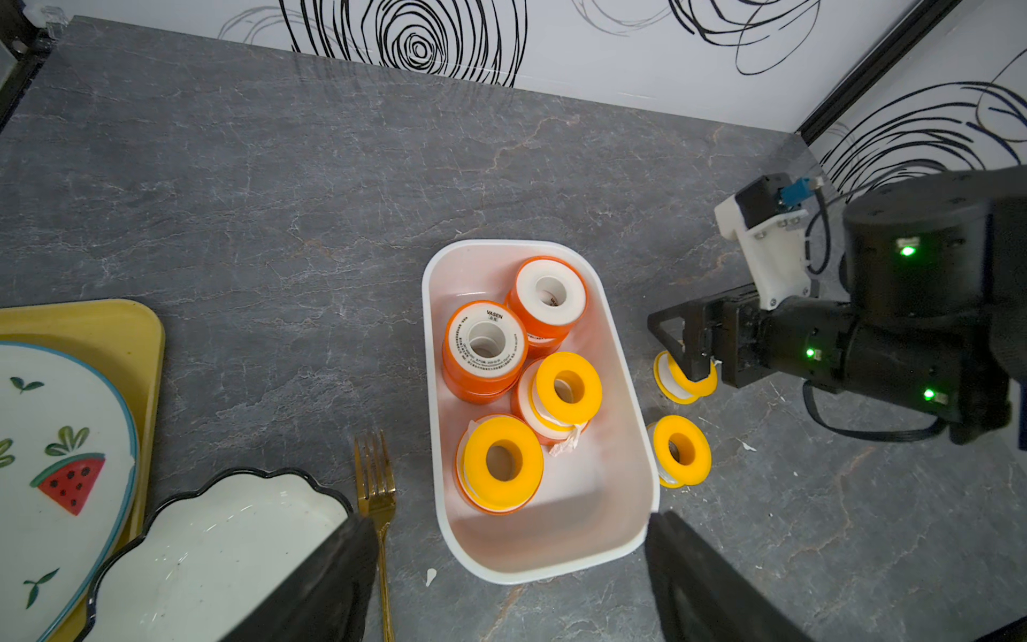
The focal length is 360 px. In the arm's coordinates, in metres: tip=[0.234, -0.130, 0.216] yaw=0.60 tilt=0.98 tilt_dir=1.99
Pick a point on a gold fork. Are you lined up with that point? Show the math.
Gold fork: pixel (374, 489)
Spot straight below the gripper: (449, 528)
Error right in the picture ≈ -0.052 m
Error up in the picture ≈ 0.025 m
Picture right, in the arm's axes = (cos(yaw), sin(yaw)) = (cos(0.60), sin(0.60)) = (0.825, 0.565)
Picture up, in the arm's axes = (-sin(yaw), cos(yaw)) = (-0.565, 0.825)
Move = error right * picture right + error up * picture up = -0.052 * (0.825, 0.565) + 0.025 * (-0.565, 0.825) = (-0.057, -0.009) m
Target = tip + move = (0.234, -0.130) + (-0.057, -0.009) = (0.177, -0.139) m
Length of the move = sqrt((-0.057)^2 + (-0.009)^2) = 0.058 m
Lined up (within 0.02 m)? 0.058 >= 0.02, so no
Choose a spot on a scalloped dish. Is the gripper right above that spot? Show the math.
Scalloped dish: pixel (221, 534)
Spot straight below the gripper: (449, 528)
Error right in the picture ≈ -0.143 m
Error up in the picture ≈ -0.002 m
Picture right, in the arm's axes = (cos(yaw), sin(yaw)) = (cos(0.60), sin(0.60)) = (0.825, 0.565)
Picture up, in the arm's axes = (-sin(yaw), cos(yaw)) = (-0.565, 0.825)
Move = error right * picture right + error up * picture up = -0.143 * (0.825, 0.565) + (-0.002) * (-0.565, 0.825) = (-0.117, -0.082) m
Target = tip + move = (0.234, -0.130) + (-0.117, -0.082) = (0.117, -0.212) m
Length of the move = sqrt((-0.117)^2 + (-0.082)^2) = 0.143 m
Lined up (within 0.02 m)? 0.143 >= 0.02, so no
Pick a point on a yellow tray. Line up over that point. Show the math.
Yellow tray: pixel (111, 334)
Spot straight below the gripper: (449, 528)
Error right in the picture ≈ -0.261 m
Error up in the picture ≈ 0.124 m
Picture right, in the arm's axes = (cos(yaw), sin(yaw)) = (cos(0.60), sin(0.60)) = (0.825, 0.565)
Picture up, in the arm's axes = (-sin(yaw), cos(yaw)) = (-0.565, 0.825)
Move = error right * picture right + error up * picture up = -0.261 * (0.825, 0.565) + 0.124 * (-0.565, 0.825) = (-0.285, -0.045) m
Target = tip + move = (0.234, -0.130) + (-0.285, -0.045) = (-0.051, -0.175) m
Length of the move = sqrt((-0.285)^2 + (-0.045)^2) = 0.289 m
Lined up to begin with (within 0.02 m)? 0.289 >= 0.02, so no
